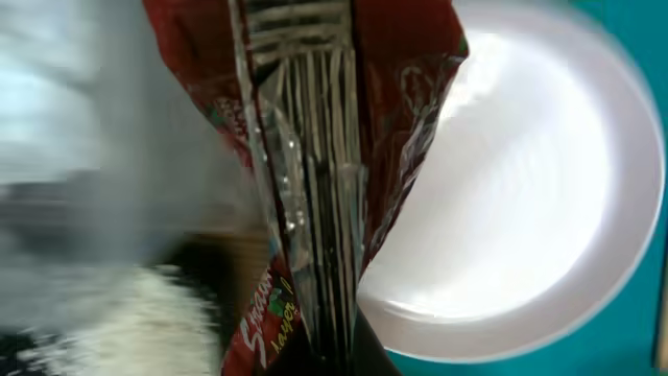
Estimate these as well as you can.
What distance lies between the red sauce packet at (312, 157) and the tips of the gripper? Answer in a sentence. The straight-line distance between the gripper tips and the red sauce packet at (312, 157) is 5.1 cm.
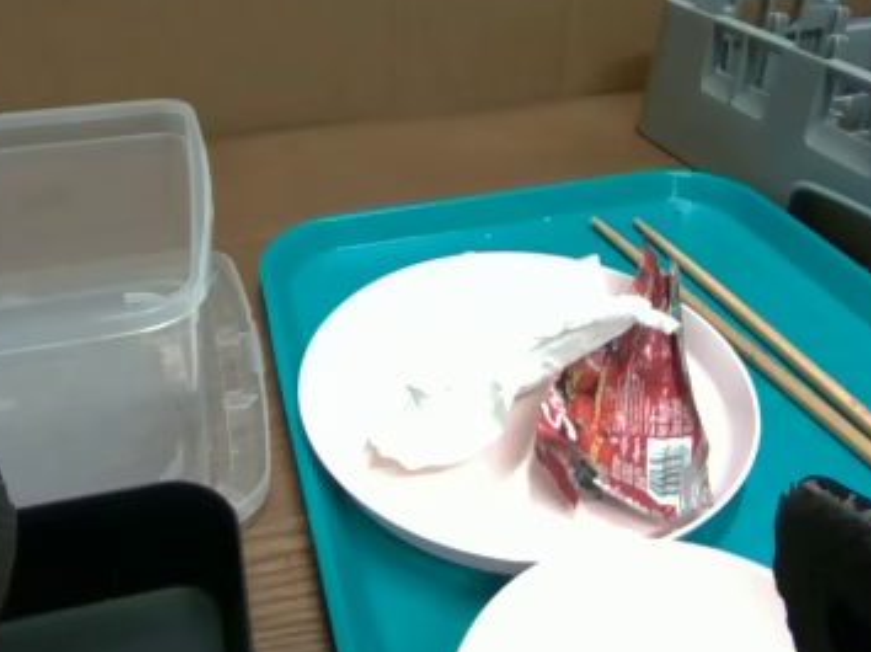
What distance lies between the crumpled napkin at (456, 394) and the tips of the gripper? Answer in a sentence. The straight-line distance between the gripper tips and the crumpled napkin at (456, 394) is 19.4 cm.
